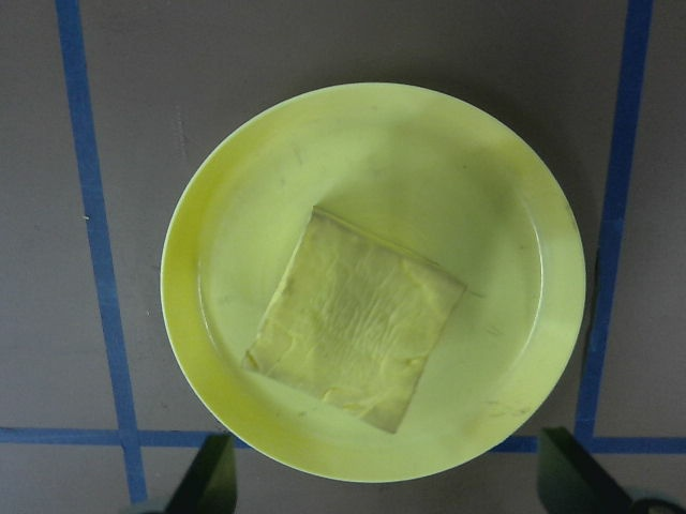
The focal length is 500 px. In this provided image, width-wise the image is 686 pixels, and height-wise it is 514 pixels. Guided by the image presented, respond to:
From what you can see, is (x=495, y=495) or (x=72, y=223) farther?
(x=495, y=495)

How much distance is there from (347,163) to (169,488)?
20.6 centimetres

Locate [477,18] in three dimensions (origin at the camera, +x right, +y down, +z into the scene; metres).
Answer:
(0.054, -0.098, 0.205)

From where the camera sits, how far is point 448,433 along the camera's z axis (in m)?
0.247

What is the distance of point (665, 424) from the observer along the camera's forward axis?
25.4cm

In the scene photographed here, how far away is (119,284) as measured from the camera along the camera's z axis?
0.801 feet

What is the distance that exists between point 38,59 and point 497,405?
26.4 centimetres

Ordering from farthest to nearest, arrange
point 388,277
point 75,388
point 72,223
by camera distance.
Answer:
1. point 75,388
2. point 72,223
3. point 388,277

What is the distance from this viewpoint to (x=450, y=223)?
226 mm

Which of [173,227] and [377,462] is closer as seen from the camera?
[173,227]

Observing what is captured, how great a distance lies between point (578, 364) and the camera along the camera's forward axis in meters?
0.247

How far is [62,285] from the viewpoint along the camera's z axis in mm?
246

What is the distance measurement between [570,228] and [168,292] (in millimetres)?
180

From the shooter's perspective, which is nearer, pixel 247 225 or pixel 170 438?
pixel 247 225

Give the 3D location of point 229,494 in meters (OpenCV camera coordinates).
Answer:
(-0.033, 0.067, 0.139)

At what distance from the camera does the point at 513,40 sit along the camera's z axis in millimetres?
206

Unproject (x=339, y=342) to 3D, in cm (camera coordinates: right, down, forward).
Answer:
(-0.3, 3.3, 19.3)

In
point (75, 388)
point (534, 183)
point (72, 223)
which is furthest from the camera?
point (75, 388)

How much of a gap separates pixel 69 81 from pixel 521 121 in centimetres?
20.0

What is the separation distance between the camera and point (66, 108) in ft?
0.727

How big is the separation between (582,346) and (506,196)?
87mm

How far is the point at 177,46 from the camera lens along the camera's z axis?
21.2 cm

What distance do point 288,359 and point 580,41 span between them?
0.177m
